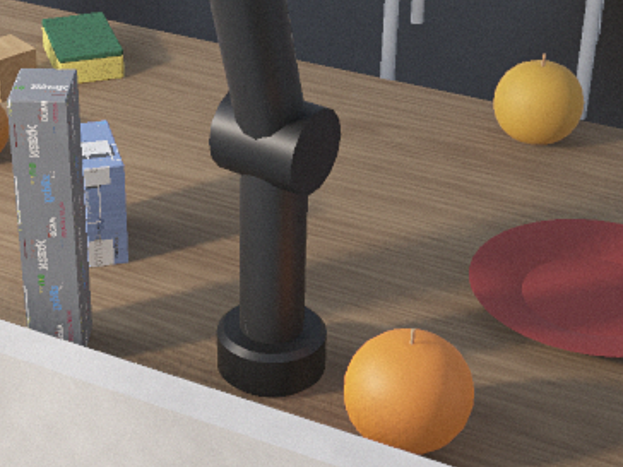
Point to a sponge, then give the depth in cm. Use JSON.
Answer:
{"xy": [84, 47], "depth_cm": 136.4}

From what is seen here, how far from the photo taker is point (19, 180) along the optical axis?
92.4 cm

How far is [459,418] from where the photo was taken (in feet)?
2.967

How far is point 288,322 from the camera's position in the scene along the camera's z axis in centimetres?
96.3

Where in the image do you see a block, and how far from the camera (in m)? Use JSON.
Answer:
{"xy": [2, 64], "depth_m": 1.313}

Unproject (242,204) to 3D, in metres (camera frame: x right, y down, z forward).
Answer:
(-0.043, -0.018, 0.929)

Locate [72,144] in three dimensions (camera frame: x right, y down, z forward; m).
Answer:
(-0.149, -0.056, 0.927)

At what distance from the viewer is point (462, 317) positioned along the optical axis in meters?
1.062

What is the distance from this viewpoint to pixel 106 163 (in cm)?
106.6

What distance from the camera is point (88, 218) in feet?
3.539

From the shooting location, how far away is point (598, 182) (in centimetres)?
123.1

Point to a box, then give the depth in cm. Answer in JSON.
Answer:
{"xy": [50, 202], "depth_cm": 93.3}

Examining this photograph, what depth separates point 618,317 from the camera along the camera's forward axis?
106.1 cm
